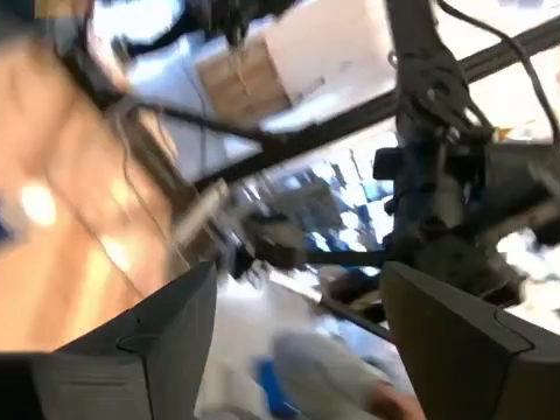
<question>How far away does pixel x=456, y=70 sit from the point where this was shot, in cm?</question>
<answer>32.7cm</answer>
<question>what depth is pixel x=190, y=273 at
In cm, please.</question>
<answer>9.5cm</answer>
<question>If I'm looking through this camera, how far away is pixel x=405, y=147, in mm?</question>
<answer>345mm</answer>
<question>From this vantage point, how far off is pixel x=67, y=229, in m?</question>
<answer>0.399m</answer>
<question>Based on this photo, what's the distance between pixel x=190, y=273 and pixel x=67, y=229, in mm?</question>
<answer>368mm</answer>
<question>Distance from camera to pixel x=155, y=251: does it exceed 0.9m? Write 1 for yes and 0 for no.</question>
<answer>0</answer>
